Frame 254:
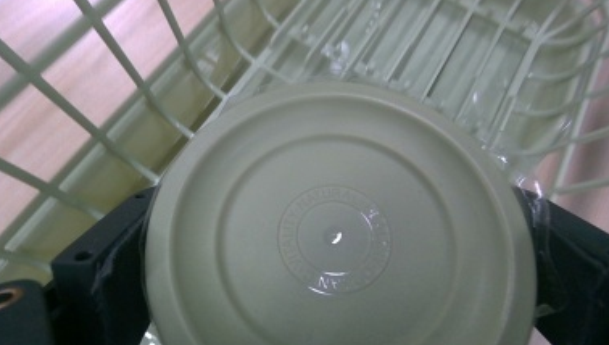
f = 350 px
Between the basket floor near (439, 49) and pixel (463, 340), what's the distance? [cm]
about 21.3 centimeters
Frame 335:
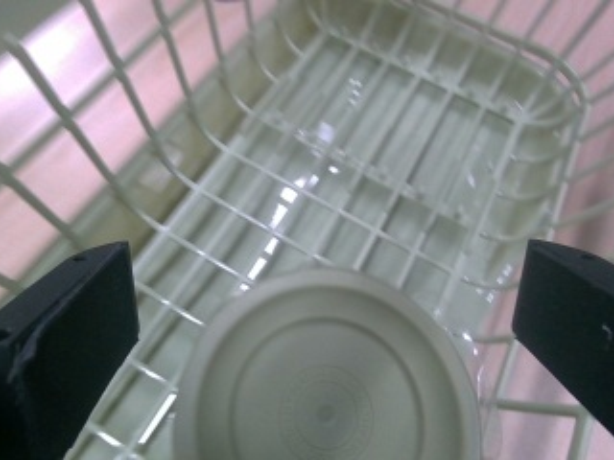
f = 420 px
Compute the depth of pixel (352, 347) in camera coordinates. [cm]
about 11.8 centimeters
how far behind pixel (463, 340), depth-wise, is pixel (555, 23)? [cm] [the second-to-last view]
about 16.8 centimeters
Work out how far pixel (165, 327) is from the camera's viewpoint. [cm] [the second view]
about 20.1 centimeters
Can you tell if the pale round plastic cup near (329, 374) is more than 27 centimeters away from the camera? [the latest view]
no
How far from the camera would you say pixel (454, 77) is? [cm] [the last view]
about 28.4 centimeters
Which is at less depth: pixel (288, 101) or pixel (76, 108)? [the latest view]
pixel (76, 108)
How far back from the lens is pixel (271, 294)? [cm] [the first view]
about 7.2 centimeters
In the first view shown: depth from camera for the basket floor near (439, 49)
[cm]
about 23.7 centimeters
